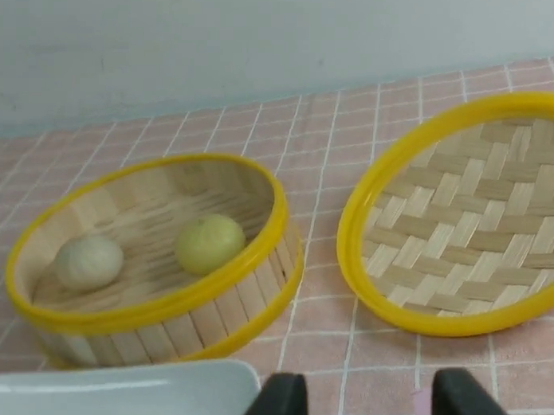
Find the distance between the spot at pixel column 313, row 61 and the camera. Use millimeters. 843 mm
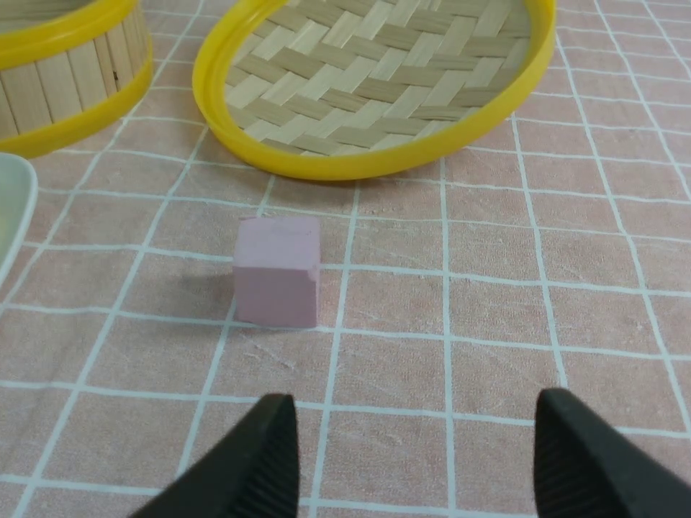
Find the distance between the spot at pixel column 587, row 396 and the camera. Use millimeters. 261 mm
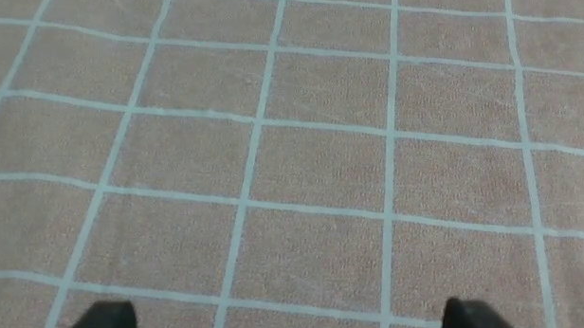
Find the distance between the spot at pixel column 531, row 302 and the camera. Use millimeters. 256 mm
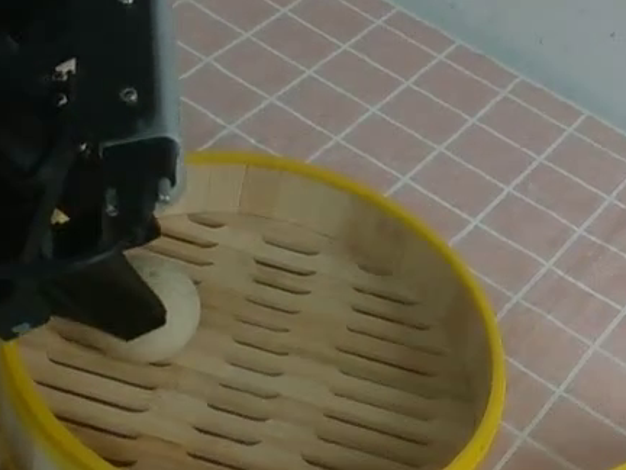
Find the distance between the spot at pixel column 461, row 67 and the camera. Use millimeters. 846 mm
